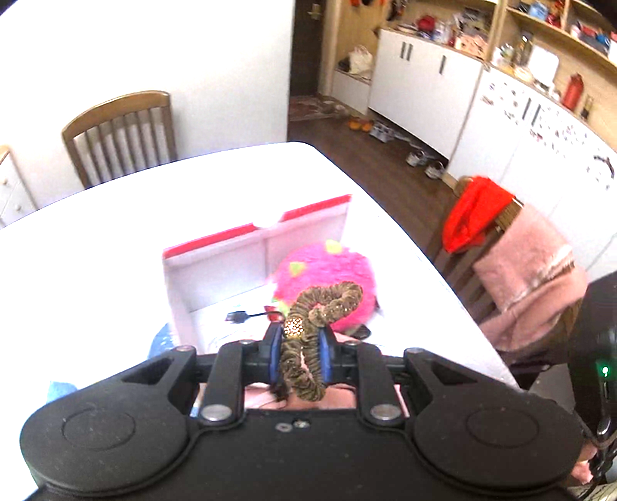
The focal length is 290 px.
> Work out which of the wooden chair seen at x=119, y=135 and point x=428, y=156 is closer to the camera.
The wooden chair seen at x=119, y=135
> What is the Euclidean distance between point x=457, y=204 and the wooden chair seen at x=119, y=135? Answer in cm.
111.1 centimeters
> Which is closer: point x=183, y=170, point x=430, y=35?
Point x=183, y=170
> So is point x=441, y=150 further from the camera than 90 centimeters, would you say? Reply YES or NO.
YES
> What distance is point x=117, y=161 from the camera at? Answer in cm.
89.1 centimeters
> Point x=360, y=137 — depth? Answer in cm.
214.3 centimeters
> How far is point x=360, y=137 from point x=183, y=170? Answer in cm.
199.4 centimeters
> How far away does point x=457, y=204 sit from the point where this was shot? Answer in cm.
54.7 centimeters
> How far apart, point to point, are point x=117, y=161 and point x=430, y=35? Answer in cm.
223.5 centimeters
